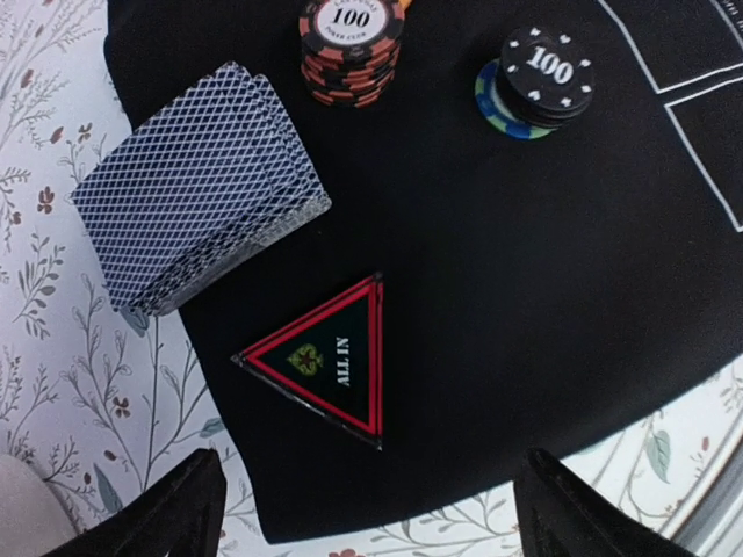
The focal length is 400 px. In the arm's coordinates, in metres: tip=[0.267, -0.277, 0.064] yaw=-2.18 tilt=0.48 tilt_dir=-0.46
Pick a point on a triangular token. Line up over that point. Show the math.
Triangular token: pixel (323, 359)
Going straight down, the gripper lands at: (380, 411)
Gap right in the image ≈ -0.022 m
Gap up in the image ≈ 0.021 m
Image right, in the arm's axes = (cos(yaw), sin(yaw)) = (cos(-2.18), sin(-2.18)) = (-0.572, -0.820)
Image up, in the arm's axes = (-sin(yaw), cos(yaw)) = (0.820, -0.572)
Move = gap right × image right + gap up × image up = -0.022 × (-0.572, -0.820) + 0.021 × (0.820, -0.572) = (0.030, 0.006) m
Target = tip + move = (0.267, -0.277) + (0.030, 0.006) = (0.297, -0.271) m
Distance to move = √(0.030² + 0.006²) = 0.031 m
Already lined up (within 0.02 m)? 0.031 ≥ 0.02, so no
